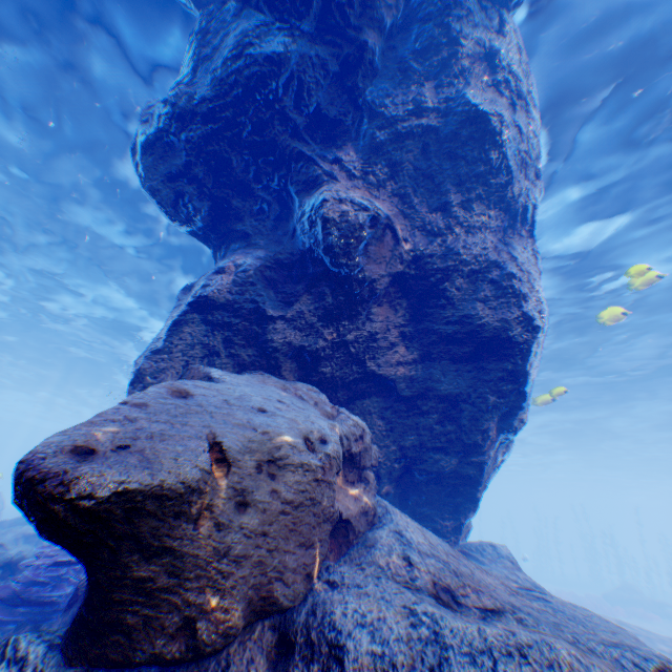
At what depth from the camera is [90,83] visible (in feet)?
27.4

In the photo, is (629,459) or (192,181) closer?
(192,181)

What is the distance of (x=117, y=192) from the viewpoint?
11.3 metres

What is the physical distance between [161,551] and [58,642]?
86 centimetres

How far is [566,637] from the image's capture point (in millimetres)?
2379

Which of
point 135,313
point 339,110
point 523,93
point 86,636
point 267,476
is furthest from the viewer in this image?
point 135,313

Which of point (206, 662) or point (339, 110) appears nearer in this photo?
point (206, 662)

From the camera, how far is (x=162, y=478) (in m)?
1.78

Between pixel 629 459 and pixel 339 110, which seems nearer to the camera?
pixel 339 110

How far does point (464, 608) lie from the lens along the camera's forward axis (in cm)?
278

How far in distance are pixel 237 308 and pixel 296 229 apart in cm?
151

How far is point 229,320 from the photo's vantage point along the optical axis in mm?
5004

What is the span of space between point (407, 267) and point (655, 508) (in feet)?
346

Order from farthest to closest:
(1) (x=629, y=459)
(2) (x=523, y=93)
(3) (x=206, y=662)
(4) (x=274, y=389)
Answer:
(1) (x=629, y=459) > (2) (x=523, y=93) > (4) (x=274, y=389) > (3) (x=206, y=662)

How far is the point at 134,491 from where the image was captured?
164cm

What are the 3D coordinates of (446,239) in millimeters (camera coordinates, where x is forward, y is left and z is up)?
(5426, -1789, 1551)

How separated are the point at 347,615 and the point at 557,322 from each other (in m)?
16.7

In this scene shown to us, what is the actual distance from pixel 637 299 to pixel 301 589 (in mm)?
16774

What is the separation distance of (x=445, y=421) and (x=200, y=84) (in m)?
6.43

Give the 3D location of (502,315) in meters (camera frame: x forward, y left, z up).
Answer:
(5.23, -2.59, 0.32)

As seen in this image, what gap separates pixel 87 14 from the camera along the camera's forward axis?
714 cm

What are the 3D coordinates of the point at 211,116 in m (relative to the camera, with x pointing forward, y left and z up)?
(4.96, 1.84, 3.25)

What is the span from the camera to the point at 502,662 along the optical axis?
181 centimetres
